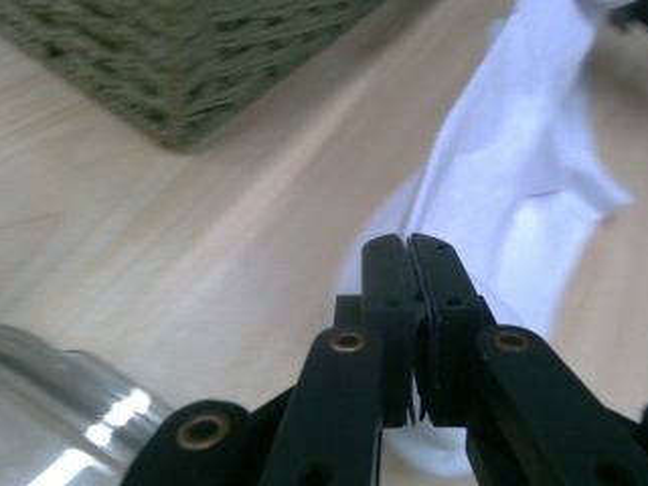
The point at (90, 61) appears at a camera distance of 159mm.
The point at (363, 45) appears at a camera distance of 235mm.
The point at (547, 327) appears at a camera distance of 171mm.
The point at (225, 122) appears at a camera distance of 183mm.
